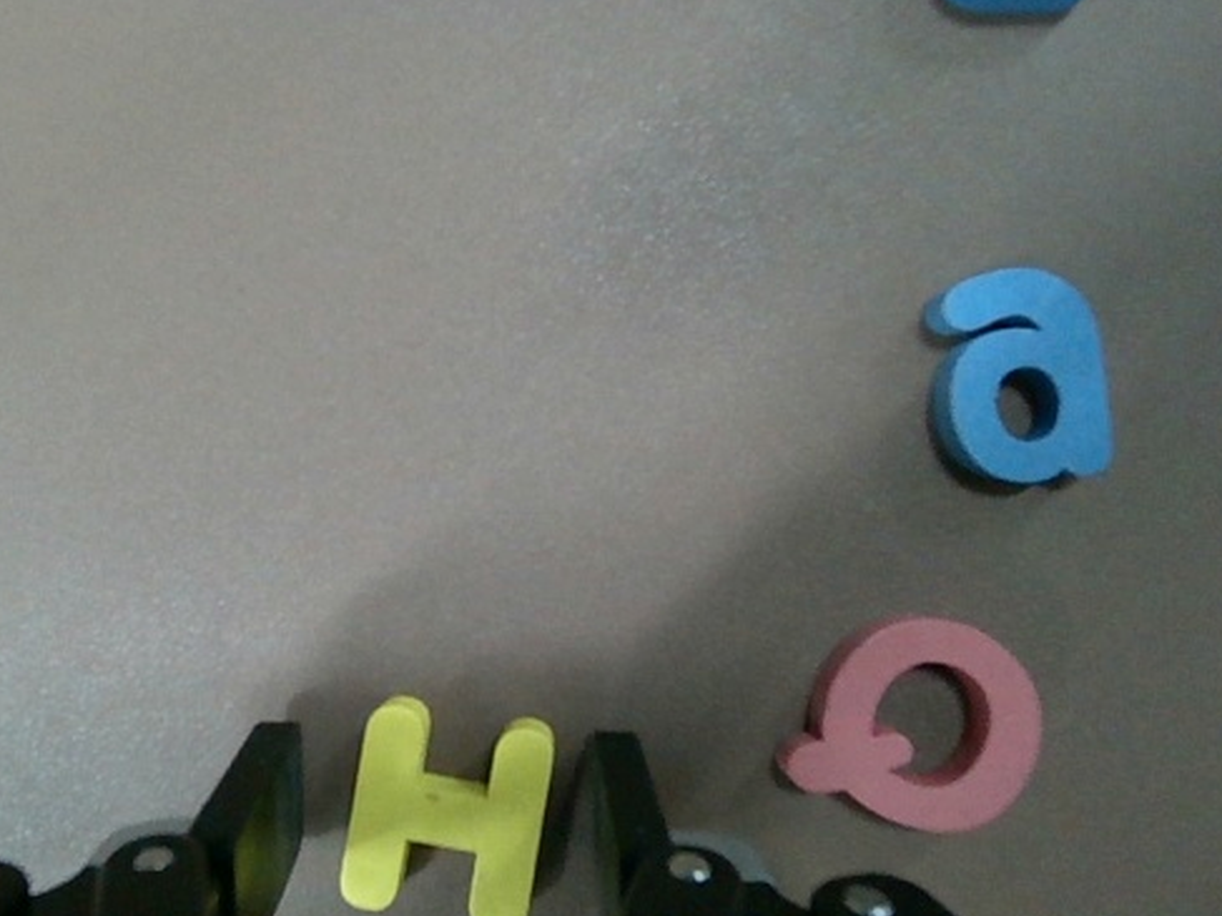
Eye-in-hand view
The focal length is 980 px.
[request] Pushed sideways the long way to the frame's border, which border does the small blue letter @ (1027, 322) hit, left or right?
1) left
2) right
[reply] 1
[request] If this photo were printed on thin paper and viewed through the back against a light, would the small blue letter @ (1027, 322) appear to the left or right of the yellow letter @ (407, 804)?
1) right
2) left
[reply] 2
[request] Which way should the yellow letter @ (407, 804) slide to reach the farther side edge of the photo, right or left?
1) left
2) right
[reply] 2
